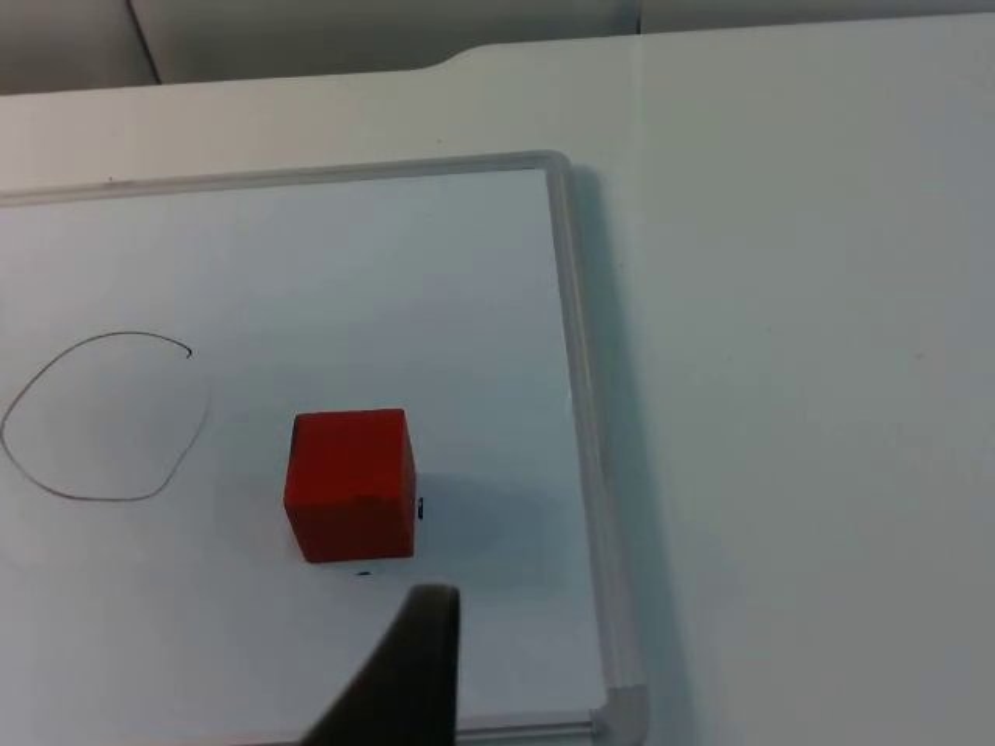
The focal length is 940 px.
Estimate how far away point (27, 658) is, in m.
0.415
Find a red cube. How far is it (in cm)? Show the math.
Position in the image: (352, 481)
Edges: (345, 412), (353, 560)
Apparent size = sqrt((353 - 345)^2 + (560 - 412)^2) = 148 px
True size ≈ 6.7 cm
Depth = focal length * true size / apparent size = 940 * 6.7 / 148 = 42.6 cm
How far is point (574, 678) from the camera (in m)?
0.393
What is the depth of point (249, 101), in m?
0.712
